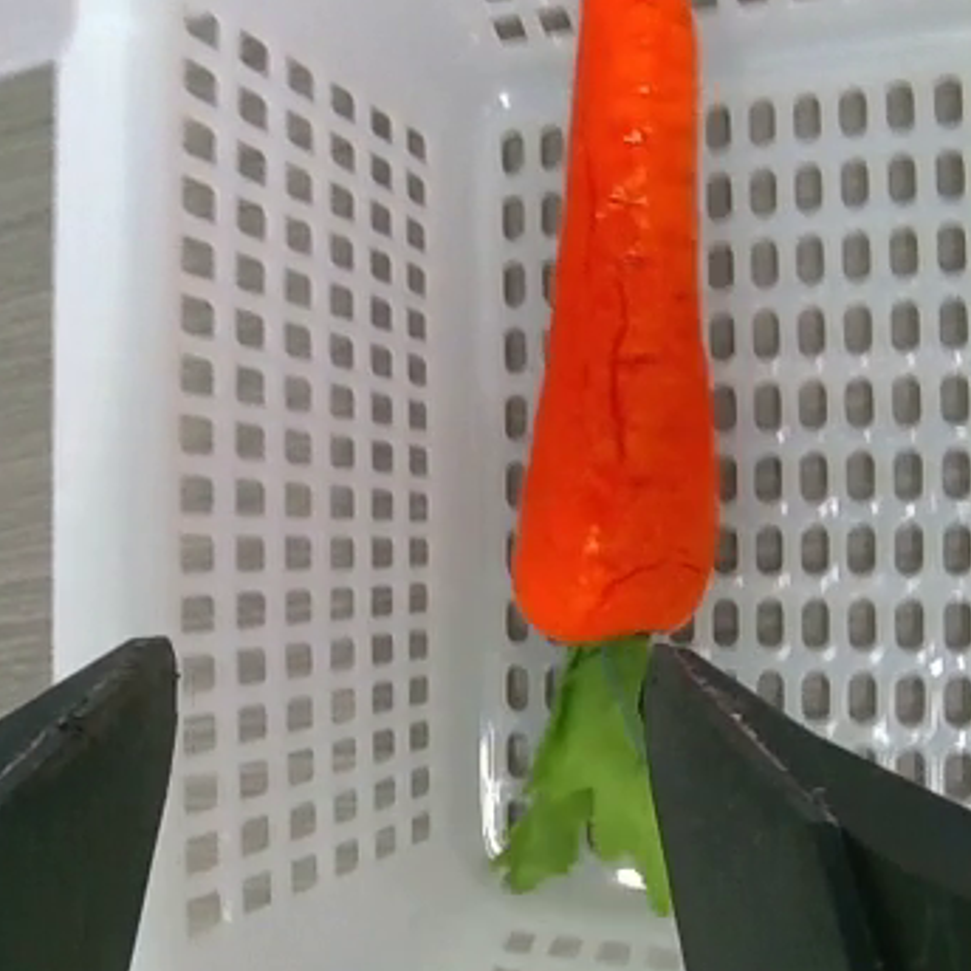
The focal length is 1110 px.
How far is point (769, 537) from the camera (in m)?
0.24
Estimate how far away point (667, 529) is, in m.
0.21
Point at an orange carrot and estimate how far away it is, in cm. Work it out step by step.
Location: (625, 311)
Endpoints: (544, 373), (710, 393)
Apparent size = sqrt((710 - 544)**2 + (393 - 373)**2) = 167 px
True size ~ 3.2 cm
Depth = focal length * true size / apparent size = 1110 * 3.2 / 167 = 21.3 cm
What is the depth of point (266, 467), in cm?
20.4
